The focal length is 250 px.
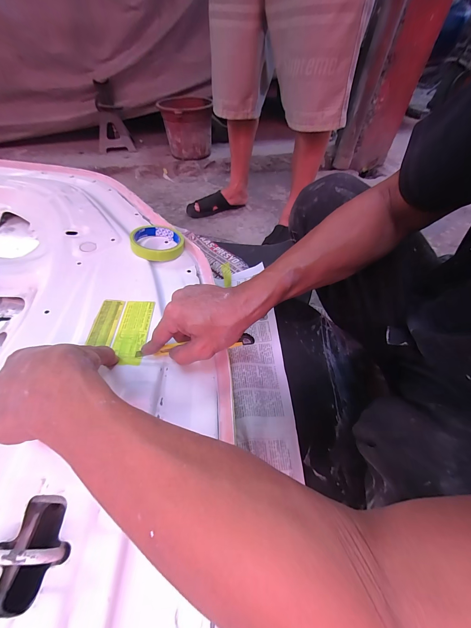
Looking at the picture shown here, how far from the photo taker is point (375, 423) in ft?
0.726

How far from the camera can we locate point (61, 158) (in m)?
1.345

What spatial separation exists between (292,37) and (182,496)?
83.9 centimetres

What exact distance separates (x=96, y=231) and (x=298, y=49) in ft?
1.950

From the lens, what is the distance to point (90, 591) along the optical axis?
0.619ft

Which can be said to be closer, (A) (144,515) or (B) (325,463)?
(A) (144,515)

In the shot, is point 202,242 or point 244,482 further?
point 202,242

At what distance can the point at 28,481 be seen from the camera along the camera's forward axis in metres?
0.223

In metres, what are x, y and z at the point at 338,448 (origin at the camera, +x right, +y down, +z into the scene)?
(0.142, 0.185, 0.350)

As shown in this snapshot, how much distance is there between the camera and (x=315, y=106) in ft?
1.978

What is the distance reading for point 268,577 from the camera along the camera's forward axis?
108 mm

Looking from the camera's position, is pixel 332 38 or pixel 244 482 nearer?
pixel 244 482

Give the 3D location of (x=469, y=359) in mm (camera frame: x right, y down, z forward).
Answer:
(189, 36, 205)

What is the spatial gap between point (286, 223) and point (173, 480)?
924 millimetres

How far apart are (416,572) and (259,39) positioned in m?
1.030

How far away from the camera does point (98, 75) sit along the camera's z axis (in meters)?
1.343

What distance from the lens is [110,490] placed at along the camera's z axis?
14.1 centimetres

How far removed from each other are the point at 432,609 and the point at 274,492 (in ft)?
0.224

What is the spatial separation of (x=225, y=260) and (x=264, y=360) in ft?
0.830

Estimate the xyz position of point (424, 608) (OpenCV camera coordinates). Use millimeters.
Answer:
(71, 111, 95)

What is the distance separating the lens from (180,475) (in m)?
0.136

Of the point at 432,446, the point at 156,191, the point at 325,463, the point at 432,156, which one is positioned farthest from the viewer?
the point at 156,191

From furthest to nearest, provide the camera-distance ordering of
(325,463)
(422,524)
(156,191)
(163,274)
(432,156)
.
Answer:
(156,191) → (163,274) → (325,463) → (432,156) → (422,524)
